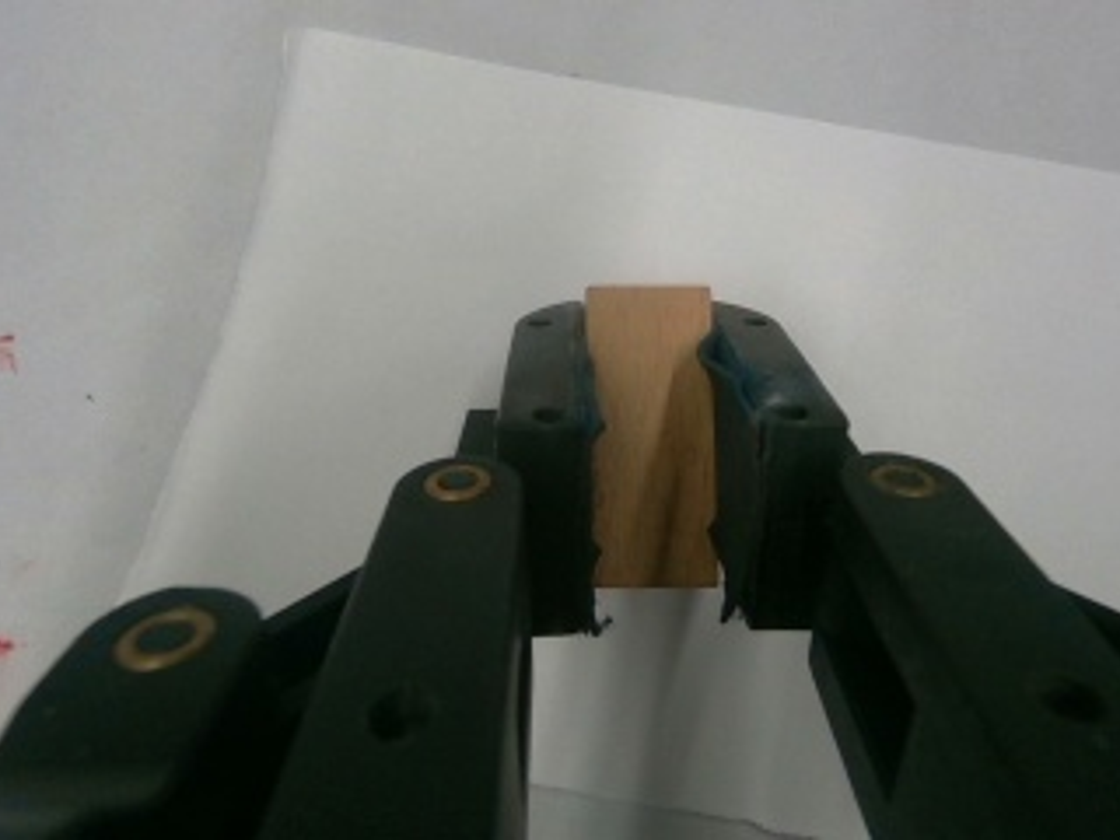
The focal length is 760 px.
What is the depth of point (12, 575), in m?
0.11
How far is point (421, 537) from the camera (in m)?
0.07
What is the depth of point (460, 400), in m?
0.11
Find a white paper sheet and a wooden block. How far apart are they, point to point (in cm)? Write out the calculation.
White paper sheet: pixel (1006, 292), depth ≈ 11.3 cm
Wooden block: pixel (645, 320), depth ≈ 9.9 cm
Difference in the image plane ≈ 5.5 cm
Depth difference = 11.3 - 9.9 = 1.4 cm
Distance = sqrt(difference in the image plane^2 + depth difference^2) = sqrt(5.5^2 + 1.4^2) = 5.7 cm
